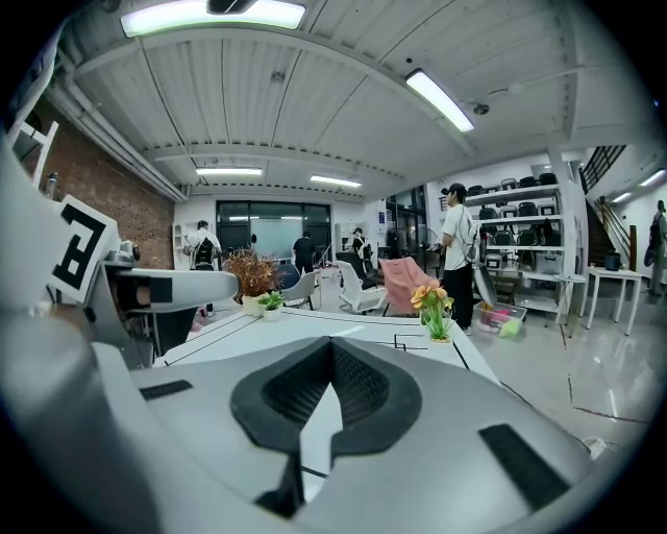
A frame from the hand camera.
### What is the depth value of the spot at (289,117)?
roughly 65.0 in

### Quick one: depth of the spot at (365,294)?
roughly 63.2 in

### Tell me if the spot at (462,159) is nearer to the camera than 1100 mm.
no

